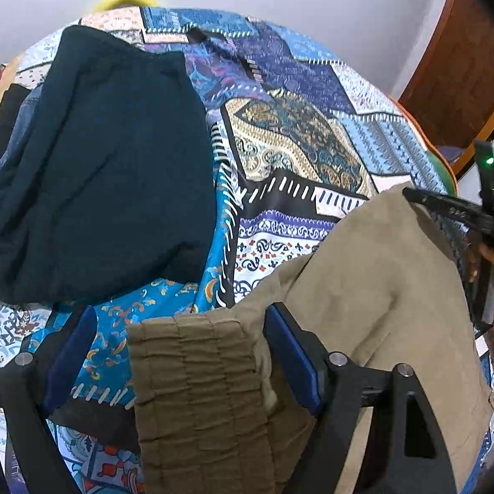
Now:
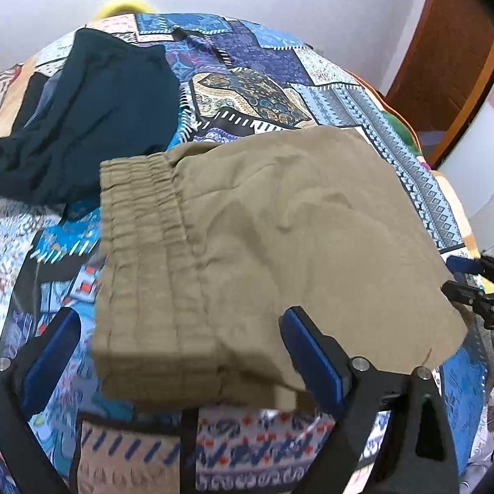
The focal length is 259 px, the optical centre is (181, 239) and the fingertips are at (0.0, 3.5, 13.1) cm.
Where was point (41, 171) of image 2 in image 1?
[18, 256]
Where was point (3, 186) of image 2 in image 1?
out of view
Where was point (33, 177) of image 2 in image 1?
[7, 269]
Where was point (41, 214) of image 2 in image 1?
[25, 309]
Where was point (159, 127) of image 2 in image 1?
[187, 193]
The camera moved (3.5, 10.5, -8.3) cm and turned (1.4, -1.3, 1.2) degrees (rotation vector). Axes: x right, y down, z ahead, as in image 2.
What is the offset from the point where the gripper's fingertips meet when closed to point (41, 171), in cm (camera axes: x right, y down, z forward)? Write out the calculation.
Match in image 1: (18, 256)
Lens distortion: too large to triangulate
Depth by eye ≈ 26.8 cm
Right of the camera ≈ -16.5 cm
Down from the camera ≈ -8.0 cm
Offset = (right, down, depth) - fingertips = (-16.5, -8.0, 26.8) - (0.0, 3.5, 13.1) = (-16.5, -11.5, 13.7) cm
Between the fingers? no
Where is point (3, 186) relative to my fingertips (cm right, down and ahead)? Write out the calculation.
Match in image 1: out of view, so can't triangulate
Depth by eye ≈ 25.0 cm
Right of the camera ≈ -21.1 cm
Down from the camera ≈ -6.3 cm
Offset = (right, down, depth) - fingertips = (-21.1, -6.3, 25.0) - (0.0, 3.5, 13.1) = (-21.1, -9.8, 11.9) cm
Between the fingers? no
